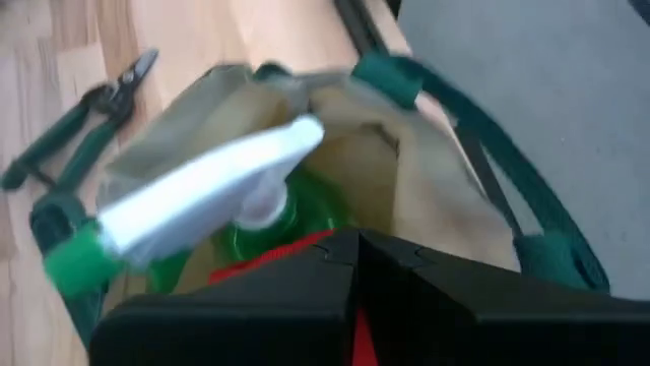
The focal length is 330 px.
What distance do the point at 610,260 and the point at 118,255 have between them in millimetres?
1389

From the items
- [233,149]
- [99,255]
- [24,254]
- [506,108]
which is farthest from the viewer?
[506,108]

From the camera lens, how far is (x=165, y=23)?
0.322 metres

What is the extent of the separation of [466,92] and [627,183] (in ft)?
2.042

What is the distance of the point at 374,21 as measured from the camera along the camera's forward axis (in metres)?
0.294

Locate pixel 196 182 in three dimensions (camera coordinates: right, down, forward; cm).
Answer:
(-4.0, -0.1, 10.1)

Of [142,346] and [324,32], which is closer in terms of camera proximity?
[142,346]

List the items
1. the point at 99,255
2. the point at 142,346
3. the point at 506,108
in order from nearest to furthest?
1. the point at 142,346
2. the point at 99,255
3. the point at 506,108

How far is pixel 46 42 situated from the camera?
1.059ft

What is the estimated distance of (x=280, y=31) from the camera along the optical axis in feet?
1.024

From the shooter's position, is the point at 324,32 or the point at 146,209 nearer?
the point at 146,209

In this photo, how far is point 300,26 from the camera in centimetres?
31.2

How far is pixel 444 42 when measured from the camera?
1330 millimetres

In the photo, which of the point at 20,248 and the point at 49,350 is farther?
the point at 20,248

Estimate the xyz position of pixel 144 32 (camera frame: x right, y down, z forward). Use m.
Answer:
(-0.177, -0.150, 0.321)

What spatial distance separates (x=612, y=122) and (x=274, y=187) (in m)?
1.524

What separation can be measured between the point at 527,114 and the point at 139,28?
129.8 cm

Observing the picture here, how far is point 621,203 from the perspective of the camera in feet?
3.628

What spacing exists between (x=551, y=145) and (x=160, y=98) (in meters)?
1.305

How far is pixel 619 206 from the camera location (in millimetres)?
1104

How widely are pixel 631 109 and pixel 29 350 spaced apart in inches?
66.88

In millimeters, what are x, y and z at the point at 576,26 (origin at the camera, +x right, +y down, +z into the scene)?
(1012, -639, 1323)

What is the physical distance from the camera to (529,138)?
1189mm
